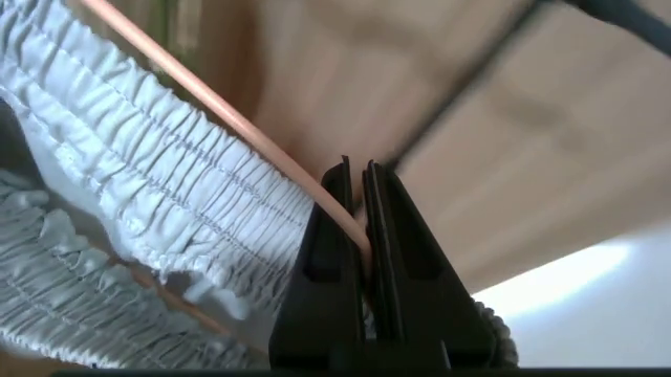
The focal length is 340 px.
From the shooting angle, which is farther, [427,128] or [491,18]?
[427,128]

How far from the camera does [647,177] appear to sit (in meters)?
0.722

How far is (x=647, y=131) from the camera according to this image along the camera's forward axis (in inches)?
26.33

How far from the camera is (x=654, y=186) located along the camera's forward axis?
2.397 ft

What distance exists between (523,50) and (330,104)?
14.48 inches

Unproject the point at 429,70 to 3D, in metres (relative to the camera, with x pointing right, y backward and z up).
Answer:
(0.175, -0.626, 0.218)

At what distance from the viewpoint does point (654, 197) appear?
29.45 inches

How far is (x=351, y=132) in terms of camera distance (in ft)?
2.576

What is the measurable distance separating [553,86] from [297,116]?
514mm

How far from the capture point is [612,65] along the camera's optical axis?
58.4 centimetres

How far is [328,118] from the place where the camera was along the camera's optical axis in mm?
763

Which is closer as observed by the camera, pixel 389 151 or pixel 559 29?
pixel 559 29

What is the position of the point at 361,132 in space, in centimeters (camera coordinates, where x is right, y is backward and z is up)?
(6.2, -78.1, 12.9)

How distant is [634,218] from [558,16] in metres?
0.570

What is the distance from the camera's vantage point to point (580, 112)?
673 mm

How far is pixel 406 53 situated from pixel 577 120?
1.295 feet

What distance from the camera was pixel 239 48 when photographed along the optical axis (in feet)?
2.103

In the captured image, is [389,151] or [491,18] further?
[389,151]

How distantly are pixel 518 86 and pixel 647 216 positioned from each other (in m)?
0.487

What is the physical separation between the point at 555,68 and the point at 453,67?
0.178 metres

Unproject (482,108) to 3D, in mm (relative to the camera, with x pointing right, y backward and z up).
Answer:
(302, -689, 164)
